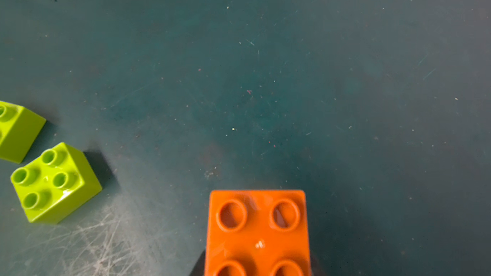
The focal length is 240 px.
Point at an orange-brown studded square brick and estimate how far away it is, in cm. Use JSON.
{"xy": [258, 272], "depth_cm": 6.6}
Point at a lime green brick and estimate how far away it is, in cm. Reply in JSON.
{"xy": [55, 183], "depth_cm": 13.9}
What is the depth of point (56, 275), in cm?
14.2
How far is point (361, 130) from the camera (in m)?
0.181
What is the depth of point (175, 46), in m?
0.209
